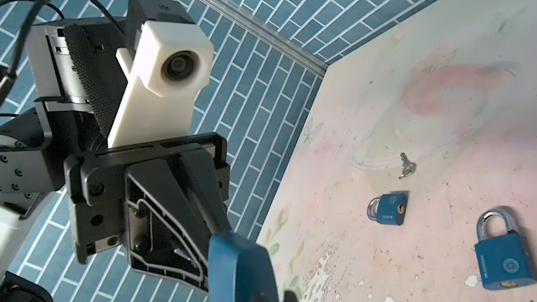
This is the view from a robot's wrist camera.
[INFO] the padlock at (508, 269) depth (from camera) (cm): 24.2
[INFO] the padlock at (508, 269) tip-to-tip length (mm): 65
